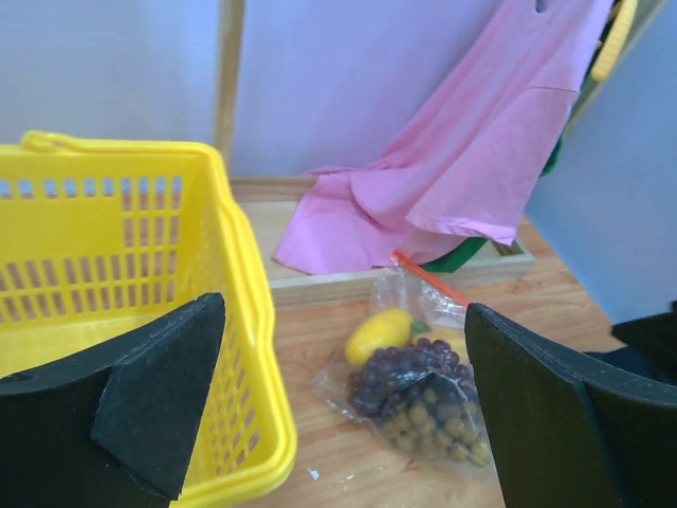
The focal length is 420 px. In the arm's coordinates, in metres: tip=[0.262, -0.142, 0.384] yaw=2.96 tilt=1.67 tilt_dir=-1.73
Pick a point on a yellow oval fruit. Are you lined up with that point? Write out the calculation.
Yellow oval fruit: at (386, 328)
Going straight down, the gripper lands at: (284, 445)
Offset right in the image ≈ 0.132 m
Offset up in the image ≈ 0.224 m
Image right, in the arm's axes = (cos(yaw), sin(yaw)) = (cos(2.96), sin(2.96)) = (-0.984, 0.181)
Image up, in the arm's axes = (-sin(yaw), cos(yaw)) = (-0.181, -0.984)
Move = offset right × image right + offset up × image up = 0.132 × (-0.984, 0.181) + 0.224 × (-0.181, -0.984) = (-0.170, -0.197) m
Target = tip + move = (0.262, -0.142) + (-0.170, -0.197) = (0.092, -0.339) m
Distance to move = √((-0.170)² + (-0.197)²) = 0.260 m
Lined up (within 0.02 m)? 0.260 ≥ 0.02, so no
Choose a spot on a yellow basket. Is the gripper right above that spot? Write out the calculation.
Yellow basket: at (121, 230)
Going straight down, the gripper lands at: (284, 445)
Offset right in the image ≈ -0.187 m
Offset up in the image ≈ 0.226 m
Image right, in the arm's axes = (cos(yaw), sin(yaw)) = (cos(2.96), sin(2.96)) = (-0.984, 0.181)
Image up, in the arm's axes = (-sin(yaw), cos(yaw)) = (-0.181, -0.984)
Move = offset right × image right + offset up × image up = -0.187 × (-0.984, 0.181) + 0.226 × (-0.181, -0.984) = (0.143, -0.256) m
Target = tip + move = (0.262, -0.142) + (0.143, -0.256) = (0.405, -0.398) m
Distance to move = √(0.143² + (-0.256)²) = 0.293 m
Lined up (within 0.02 m)? 0.293 ≥ 0.02, so no
